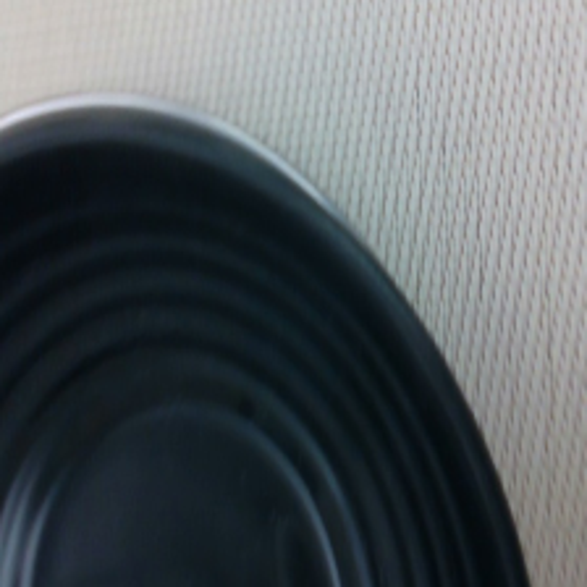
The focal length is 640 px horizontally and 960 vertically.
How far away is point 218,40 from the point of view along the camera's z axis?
0.485 feet

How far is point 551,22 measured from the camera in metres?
0.135

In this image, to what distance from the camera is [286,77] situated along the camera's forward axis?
14.5 cm

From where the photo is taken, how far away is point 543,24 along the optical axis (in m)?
0.135

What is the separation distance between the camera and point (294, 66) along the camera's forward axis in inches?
5.68

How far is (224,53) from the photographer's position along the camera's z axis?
14.8 centimetres
